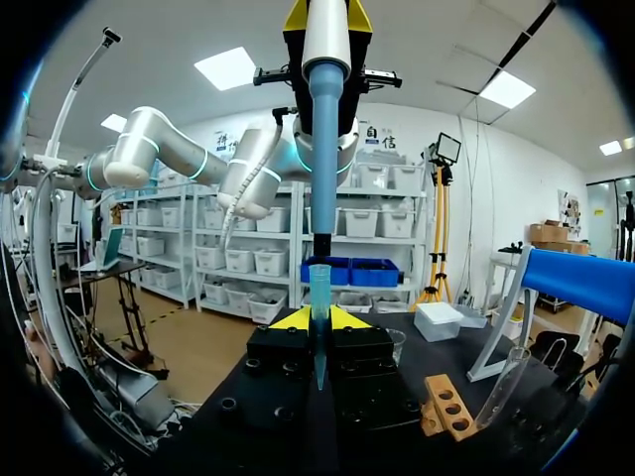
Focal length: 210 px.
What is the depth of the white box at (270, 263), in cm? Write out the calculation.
Actual size: about 24.1 cm
Endpoints: (270, 250), (270, 275)
Size in pixels = 275 - 250 = 25 px
Depth = focal length * actual size / size in pixels = 210 * 24.1 / 25 = 202.4 cm
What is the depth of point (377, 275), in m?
1.67
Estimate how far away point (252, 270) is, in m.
2.05
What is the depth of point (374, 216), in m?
1.67
